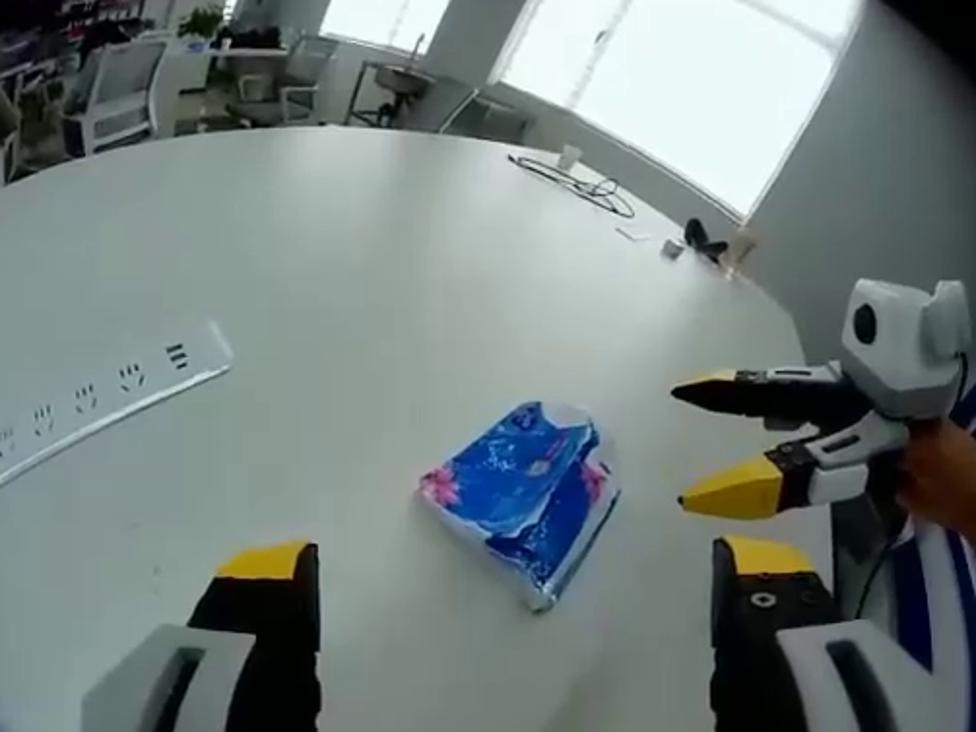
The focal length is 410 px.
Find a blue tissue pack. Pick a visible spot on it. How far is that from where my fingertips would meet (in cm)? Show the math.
Where the fingertips would meet: pixel (508, 524), depth ≈ 12.4 cm
Blue tissue pack: pixel (528, 492), depth ≈ 25.1 cm
Forward = object depth - fingertip depth = 25.1 - 12.4 = 12.7 cm
Right of the fingertips ≈ 1.0 cm
Down from the fingertips ≈ 2.9 cm
Straight-line distance = √(forward² + right² + down²) = √(12.7² + 1.0² + 2.9²) = 13.1 cm
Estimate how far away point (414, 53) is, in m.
2.258
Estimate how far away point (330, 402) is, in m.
0.261
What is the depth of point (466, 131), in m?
1.767
